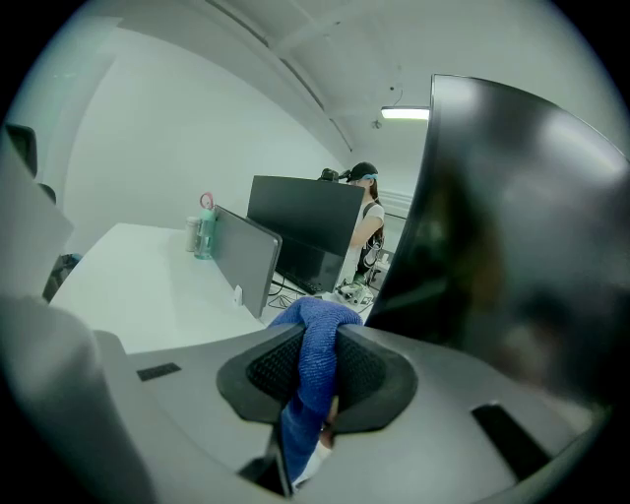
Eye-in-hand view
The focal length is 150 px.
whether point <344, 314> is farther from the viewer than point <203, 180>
No.
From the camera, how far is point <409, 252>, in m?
Approximately 0.077 metres.
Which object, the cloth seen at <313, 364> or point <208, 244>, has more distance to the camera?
Point <208, 244>.
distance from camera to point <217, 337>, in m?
Approximately 0.285 metres.
